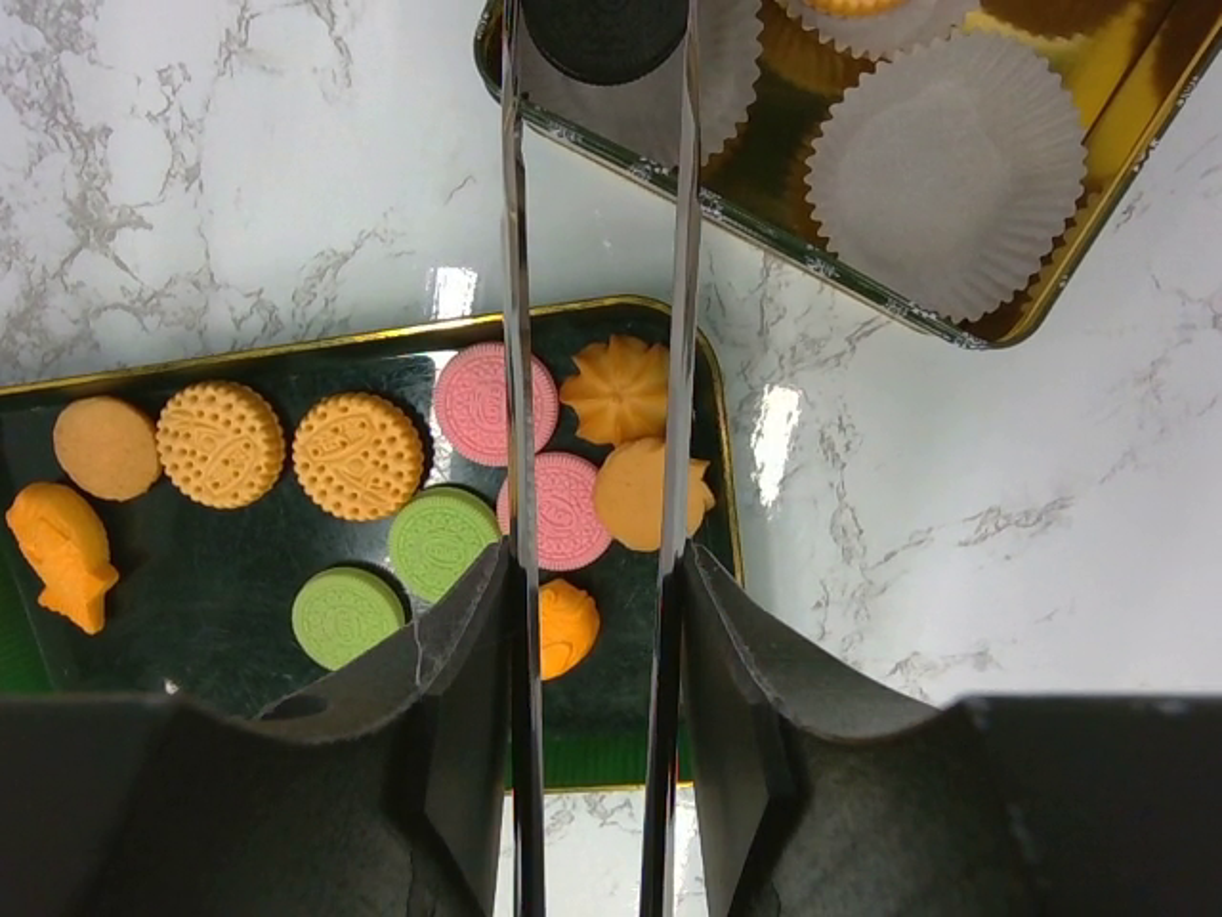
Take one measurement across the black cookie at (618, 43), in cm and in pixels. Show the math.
Physical size: about 3.8 cm
Endpoints: (533, 43), (680, 43)
Apparent size = 680 - 533 = 147 px
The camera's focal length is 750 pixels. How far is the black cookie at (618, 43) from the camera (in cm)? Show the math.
Depth = focal length * physical size / apparent size = 750 * 3.8 / 147 = 19.4 cm
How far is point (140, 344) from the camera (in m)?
0.286
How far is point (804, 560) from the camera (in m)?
0.277
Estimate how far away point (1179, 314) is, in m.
0.242
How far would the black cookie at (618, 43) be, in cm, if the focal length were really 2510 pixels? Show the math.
Depth = focal length * physical size / apparent size = 2510 * 3.8 / 147 = 64.9 cm
